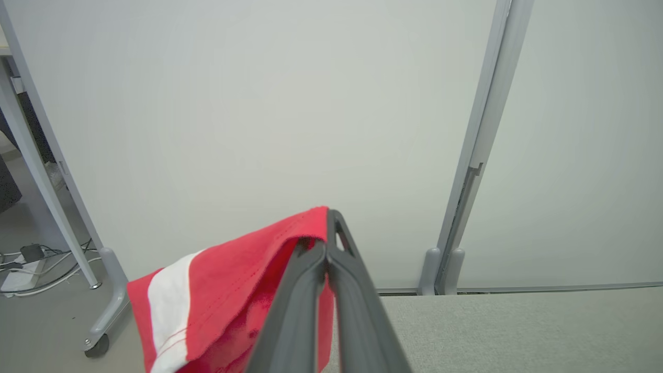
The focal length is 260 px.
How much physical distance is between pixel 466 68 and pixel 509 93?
0.390 feet

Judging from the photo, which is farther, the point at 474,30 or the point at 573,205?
the point at 573,205

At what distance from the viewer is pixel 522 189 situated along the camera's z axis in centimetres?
65.3

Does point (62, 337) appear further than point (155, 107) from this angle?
Yes

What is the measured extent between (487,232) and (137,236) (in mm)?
962

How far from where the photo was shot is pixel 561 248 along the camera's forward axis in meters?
0.75

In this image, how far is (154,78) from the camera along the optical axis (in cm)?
50.6

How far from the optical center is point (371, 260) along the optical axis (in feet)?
2.47

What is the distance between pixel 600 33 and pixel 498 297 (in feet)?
1.83

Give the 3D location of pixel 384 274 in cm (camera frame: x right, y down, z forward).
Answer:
(15.7, 26.5, 78.0)

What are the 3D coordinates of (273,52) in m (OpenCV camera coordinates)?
(-0.114, -0.263, 0.494)

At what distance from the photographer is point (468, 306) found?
16.11 inches

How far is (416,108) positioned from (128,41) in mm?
592

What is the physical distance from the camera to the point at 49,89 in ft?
1.65

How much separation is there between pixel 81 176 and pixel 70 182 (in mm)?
32

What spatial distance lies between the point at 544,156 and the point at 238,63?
2.387 ft

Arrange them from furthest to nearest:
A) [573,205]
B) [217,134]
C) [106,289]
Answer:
[106,289], [573,205], [217,134]

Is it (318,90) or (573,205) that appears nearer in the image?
(318,90)

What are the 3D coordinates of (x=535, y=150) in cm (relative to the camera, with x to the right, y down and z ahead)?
(48.3, -8.6, 60.2)

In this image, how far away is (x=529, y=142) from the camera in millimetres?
593

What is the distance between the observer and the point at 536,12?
456mm

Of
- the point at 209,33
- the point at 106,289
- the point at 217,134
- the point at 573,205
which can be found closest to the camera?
the point at 209,33

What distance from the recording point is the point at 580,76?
0.52 meters
